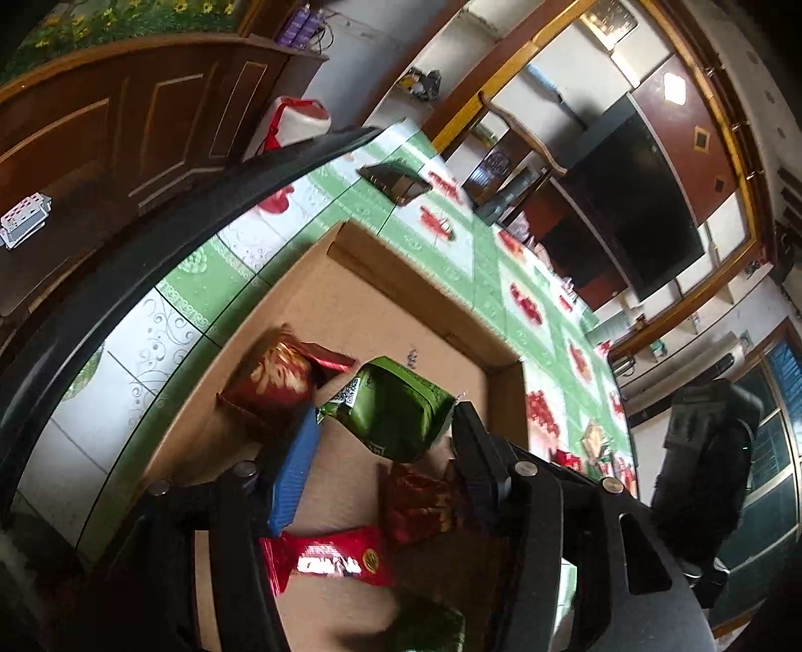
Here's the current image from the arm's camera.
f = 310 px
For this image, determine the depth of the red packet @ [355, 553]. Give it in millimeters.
It's 118 millimetres away.

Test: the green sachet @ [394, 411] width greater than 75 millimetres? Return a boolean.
False

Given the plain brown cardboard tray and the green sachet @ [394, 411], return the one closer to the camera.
I'd say the green sachet.

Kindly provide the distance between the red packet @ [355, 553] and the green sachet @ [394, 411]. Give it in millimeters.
About 76 millimetres apart.

